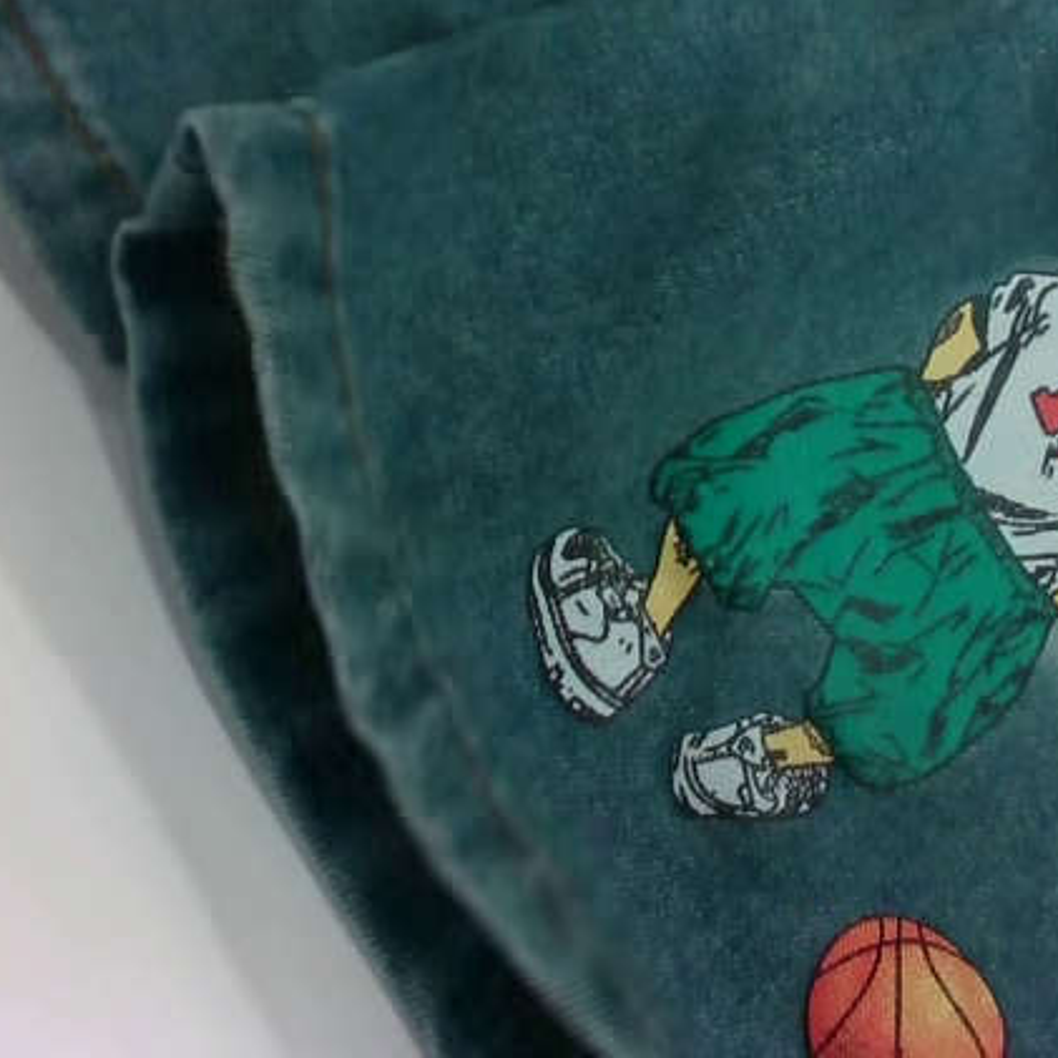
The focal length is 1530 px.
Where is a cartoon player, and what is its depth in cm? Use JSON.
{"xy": [991, 491], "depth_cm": 24.4}
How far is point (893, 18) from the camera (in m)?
0.24
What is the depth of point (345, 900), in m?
0.18
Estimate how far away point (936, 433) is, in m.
0.24
